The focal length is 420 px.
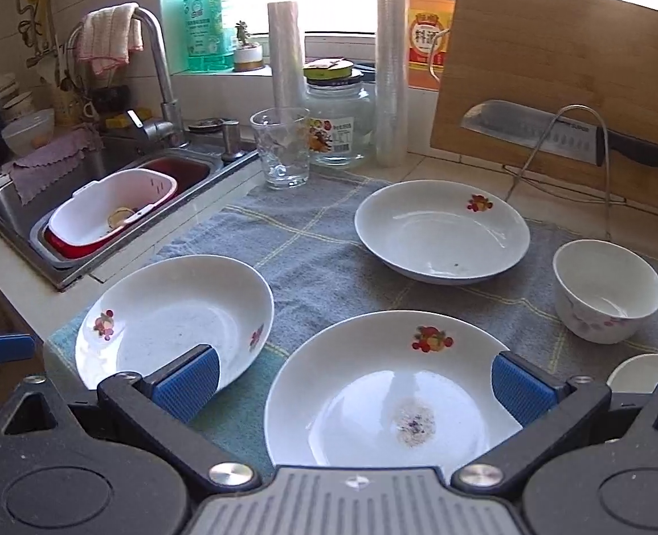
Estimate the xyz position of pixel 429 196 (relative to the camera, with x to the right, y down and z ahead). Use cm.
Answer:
(11.8, -8.3, 48.7)

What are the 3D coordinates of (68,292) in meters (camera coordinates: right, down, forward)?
(-0.301, 0.031, 0.423)

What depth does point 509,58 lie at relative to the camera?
0.447 m

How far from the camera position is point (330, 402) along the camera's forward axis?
0.964 feet

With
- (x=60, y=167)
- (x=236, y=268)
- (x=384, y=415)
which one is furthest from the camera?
(x=60, y=167)

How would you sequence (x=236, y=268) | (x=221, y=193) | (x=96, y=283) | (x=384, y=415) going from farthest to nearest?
(x=221, y=193) > (x=96, y=283) > (x=236, y=268) > (x=384, y=415)

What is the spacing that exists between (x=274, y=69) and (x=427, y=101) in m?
0.243

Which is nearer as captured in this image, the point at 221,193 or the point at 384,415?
the point at 384,415

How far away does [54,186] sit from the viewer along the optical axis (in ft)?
2.904

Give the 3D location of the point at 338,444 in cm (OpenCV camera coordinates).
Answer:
(0.5, 11.9, 26.7)

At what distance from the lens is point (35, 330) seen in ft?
1.230

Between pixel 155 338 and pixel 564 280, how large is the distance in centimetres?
37.3

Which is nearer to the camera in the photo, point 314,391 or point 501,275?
point 314,391

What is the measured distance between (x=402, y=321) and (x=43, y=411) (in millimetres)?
279

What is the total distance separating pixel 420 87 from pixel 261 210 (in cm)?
30.3

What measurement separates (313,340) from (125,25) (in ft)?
2.126

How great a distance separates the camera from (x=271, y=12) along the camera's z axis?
554 mm

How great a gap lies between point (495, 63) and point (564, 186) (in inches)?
7.98

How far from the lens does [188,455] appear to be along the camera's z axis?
0.200ft

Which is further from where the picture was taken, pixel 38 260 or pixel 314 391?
pixel 38 260

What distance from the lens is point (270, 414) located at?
0.857 feet

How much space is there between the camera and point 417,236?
45.4 centimetres

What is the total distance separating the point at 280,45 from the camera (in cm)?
58.2
